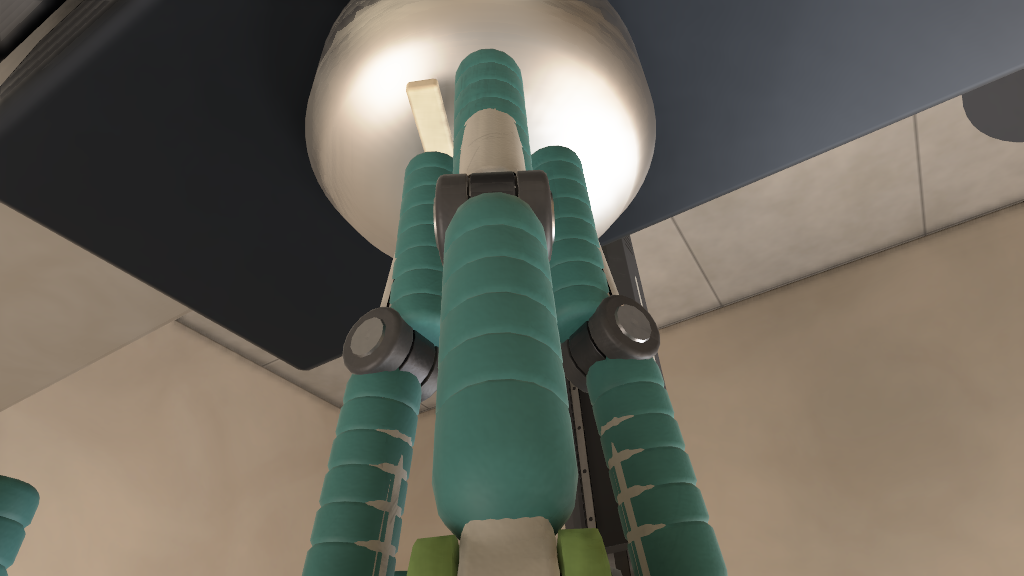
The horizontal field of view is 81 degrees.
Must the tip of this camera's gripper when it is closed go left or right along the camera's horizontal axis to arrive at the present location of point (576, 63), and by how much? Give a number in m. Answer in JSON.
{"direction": "right", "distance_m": 0.021}

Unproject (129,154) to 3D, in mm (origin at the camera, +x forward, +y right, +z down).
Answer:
(214, -136, -48)

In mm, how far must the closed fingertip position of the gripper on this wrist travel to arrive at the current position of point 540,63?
42

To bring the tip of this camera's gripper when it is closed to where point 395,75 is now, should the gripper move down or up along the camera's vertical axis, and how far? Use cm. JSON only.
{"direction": "up", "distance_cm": 3.0}

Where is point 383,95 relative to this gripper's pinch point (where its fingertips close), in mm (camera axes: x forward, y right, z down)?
(28, -30, -26)

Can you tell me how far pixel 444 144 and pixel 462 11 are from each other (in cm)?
3.3

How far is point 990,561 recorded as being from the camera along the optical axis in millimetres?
1193

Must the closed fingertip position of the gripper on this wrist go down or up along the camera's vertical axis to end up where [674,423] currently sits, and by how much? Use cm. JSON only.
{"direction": "down", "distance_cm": 4.8}

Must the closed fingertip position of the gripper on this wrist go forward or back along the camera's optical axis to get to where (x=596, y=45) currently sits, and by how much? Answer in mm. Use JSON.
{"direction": "forward", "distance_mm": 29}

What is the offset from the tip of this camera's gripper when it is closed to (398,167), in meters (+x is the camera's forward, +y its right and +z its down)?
(0.041, -0.028, -0.010)

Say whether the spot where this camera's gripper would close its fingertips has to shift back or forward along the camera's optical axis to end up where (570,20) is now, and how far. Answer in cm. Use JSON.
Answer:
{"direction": "forward", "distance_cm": 2.5}

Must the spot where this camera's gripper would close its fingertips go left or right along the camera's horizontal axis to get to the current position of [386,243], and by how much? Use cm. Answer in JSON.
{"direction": "left", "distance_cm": 3.8}

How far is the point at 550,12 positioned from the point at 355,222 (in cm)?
8.9

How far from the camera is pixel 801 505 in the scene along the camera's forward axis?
141.9 centimetres

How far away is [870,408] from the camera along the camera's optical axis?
4.758 ft

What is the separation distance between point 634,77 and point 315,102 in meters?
0.091

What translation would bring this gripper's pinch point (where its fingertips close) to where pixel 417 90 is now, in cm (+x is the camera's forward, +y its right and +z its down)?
(1.8, -1.9, -2.4)

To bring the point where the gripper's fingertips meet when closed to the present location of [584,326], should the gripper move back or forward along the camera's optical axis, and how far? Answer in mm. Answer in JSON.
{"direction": "back", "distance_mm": 18}

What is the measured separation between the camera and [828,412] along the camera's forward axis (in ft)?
4.905

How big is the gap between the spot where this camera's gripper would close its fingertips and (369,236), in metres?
0.083
